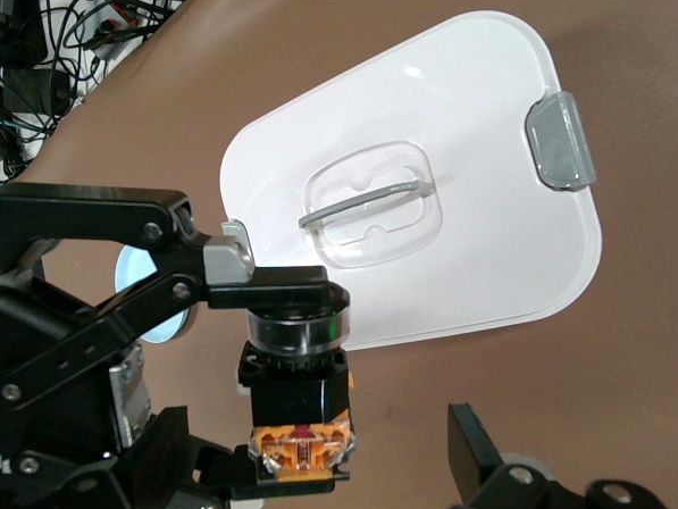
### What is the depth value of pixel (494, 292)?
It's about 13.3 inches away.

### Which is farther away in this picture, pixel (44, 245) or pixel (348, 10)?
It would be pixel (348, 10).

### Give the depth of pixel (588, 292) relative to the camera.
Somewhere near 17.2 inches.

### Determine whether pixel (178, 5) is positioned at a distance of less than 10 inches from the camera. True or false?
False.

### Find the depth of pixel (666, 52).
15.2 inches or so.

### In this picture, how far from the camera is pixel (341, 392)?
That's 7.9 inches.

